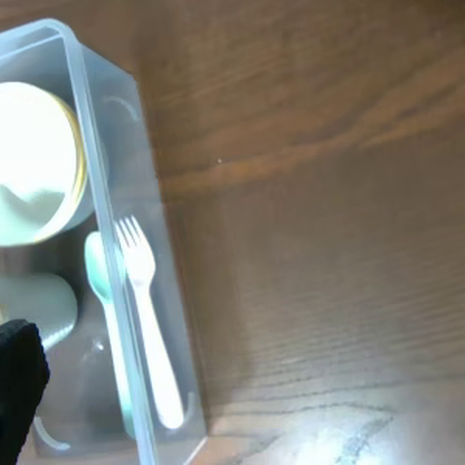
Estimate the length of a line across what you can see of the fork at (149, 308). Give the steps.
Real size: about 16.1 cm
Endpoints: (129, 218), (176, 426)
Size in the image = sqrt((176 - 129)^2 + (426 - 218)^2) = 213 px
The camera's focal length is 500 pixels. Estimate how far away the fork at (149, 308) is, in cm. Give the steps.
Depth = focal length * real size / size in the image = 500 * 16.1 / 213 = 37.8 cm
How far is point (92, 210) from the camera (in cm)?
37.3
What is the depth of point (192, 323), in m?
0.38
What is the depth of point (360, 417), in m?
0.34
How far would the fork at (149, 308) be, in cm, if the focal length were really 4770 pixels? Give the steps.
Depth = focal length * real size / size in the image = 4770 * 16.1 / 213 = 360.5 cm
